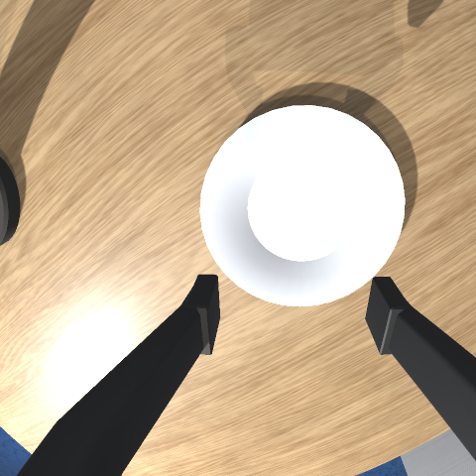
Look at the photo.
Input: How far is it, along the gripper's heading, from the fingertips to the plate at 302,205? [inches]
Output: Approx. 5.0 inches.
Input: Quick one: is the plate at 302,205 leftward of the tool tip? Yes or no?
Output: No.
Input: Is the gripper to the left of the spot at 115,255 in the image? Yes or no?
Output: No.
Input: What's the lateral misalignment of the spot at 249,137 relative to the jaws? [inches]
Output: 0.9 inches to the left.
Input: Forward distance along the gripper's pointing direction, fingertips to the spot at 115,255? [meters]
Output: Approx. 0.124 meters.
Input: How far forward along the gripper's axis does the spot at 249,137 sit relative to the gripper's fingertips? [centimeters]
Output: Approx. 11.6 centimeters.
